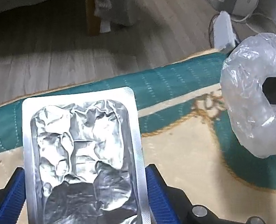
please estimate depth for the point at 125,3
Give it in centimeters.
~57.0 centimeters.
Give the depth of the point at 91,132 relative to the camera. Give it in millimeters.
~112 millimeters.
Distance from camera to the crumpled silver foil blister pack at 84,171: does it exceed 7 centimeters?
Yes.
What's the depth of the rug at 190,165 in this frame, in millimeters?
~187 millimeters.
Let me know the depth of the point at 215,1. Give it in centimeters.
~85.1 centimeters.
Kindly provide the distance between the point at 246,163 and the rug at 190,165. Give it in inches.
~2.5 inches.
